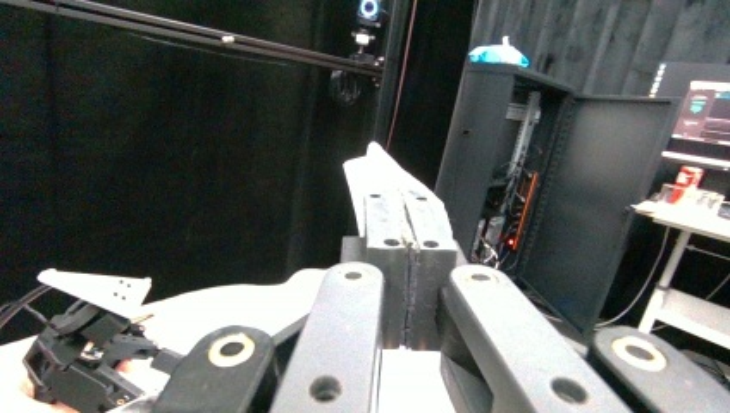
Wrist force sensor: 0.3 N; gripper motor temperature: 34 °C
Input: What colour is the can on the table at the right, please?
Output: Red
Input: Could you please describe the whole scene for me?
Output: The view looks out over a robot gripper towards a white surface, with dark curtains hanging behind it. On the right, a tall cabinet stands open with electronics and cables inside, next to a white table or cart with a red can and a screen nearby. Another dark mechanical device with a white plate is at the lower left.
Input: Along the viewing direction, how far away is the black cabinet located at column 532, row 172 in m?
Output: The camera is 1.95 metres from the black cabinet located at column 532, row 172.
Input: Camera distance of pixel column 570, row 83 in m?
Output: Roughly 1.92 metres.
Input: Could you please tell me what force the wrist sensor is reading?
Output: The wrist force sensor is reading 0.3 N.
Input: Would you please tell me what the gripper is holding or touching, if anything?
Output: Possibly a white, cloth-like item at its fingertips
